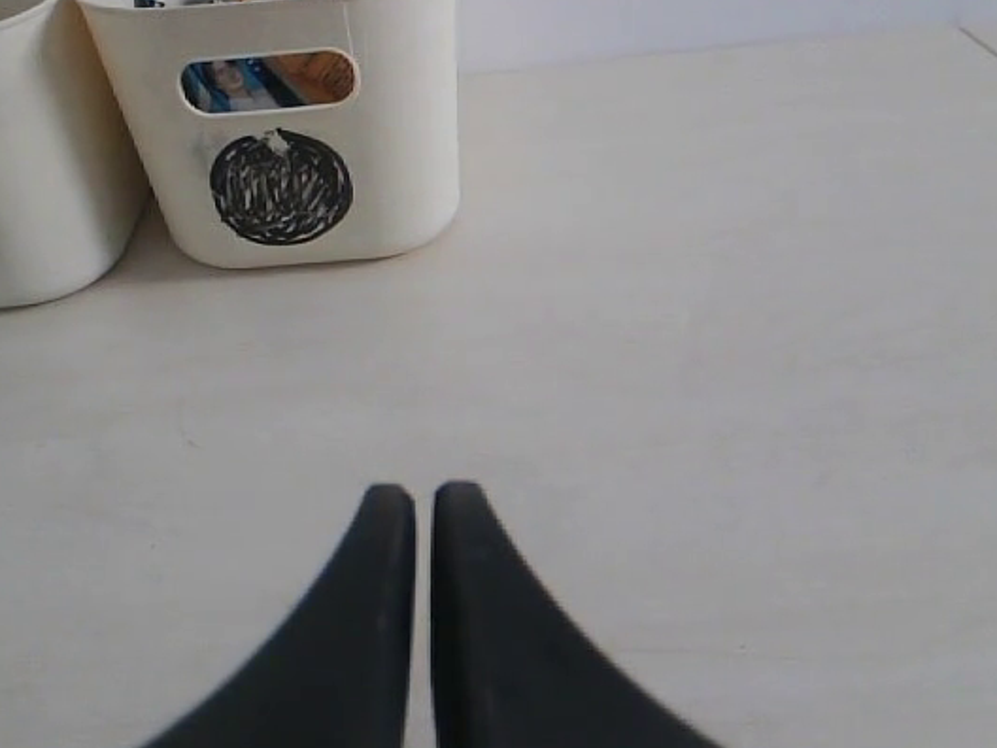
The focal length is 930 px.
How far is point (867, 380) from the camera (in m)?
0.378
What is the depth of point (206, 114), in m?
0.425
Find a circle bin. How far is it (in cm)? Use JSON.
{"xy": [384, 144], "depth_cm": 43.7}
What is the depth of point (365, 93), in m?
0.417
